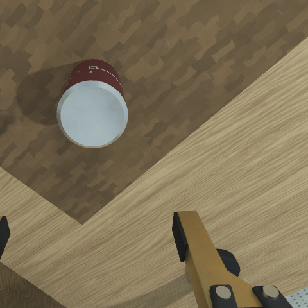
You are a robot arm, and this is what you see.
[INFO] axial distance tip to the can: 5.7 inches.
